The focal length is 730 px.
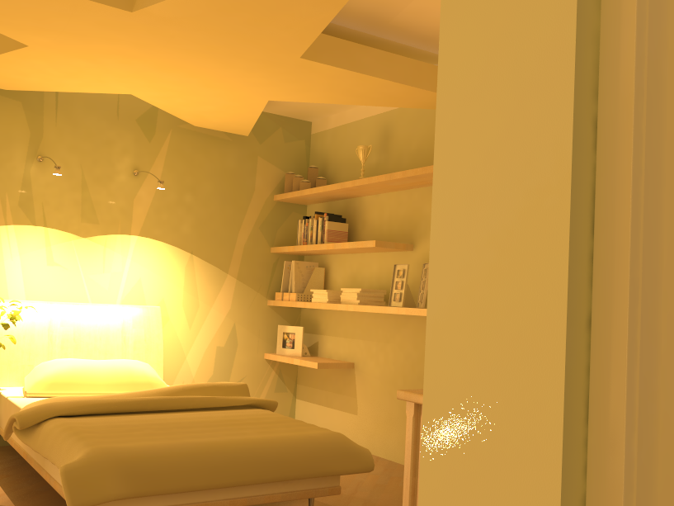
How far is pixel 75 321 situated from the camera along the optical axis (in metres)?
4.65

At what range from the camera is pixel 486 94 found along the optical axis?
1.36 metres

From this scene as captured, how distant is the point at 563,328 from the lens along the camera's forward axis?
117 centimetres

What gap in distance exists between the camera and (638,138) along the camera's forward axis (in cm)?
117

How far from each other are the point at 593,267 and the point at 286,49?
252 cm

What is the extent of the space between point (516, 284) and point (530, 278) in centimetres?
3

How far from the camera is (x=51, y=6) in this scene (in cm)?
307

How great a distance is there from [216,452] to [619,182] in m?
2.03

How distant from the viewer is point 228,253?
5.38m

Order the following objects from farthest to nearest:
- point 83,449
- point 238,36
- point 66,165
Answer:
1. point 66,165
2. point 238,36
3. point 83,449

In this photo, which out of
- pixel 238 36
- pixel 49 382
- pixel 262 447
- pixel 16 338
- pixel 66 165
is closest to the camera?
pixel 262 447

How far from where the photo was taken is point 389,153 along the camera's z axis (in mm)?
4922

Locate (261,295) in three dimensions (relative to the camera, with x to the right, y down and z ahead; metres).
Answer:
(-0.57, 0.32, 5.52)

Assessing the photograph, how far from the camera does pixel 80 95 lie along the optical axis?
4.82m

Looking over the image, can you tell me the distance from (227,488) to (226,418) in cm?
59

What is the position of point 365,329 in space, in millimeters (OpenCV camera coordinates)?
(192, 524, 4992)

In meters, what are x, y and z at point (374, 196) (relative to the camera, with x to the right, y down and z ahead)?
(0.26, -0.39, 5.02)

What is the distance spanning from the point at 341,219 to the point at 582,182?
3956mm

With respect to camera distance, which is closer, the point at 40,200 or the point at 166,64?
the point at 166,64

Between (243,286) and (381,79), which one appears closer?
(381,79)

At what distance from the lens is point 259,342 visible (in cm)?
550

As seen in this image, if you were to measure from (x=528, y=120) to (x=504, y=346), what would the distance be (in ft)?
1.29
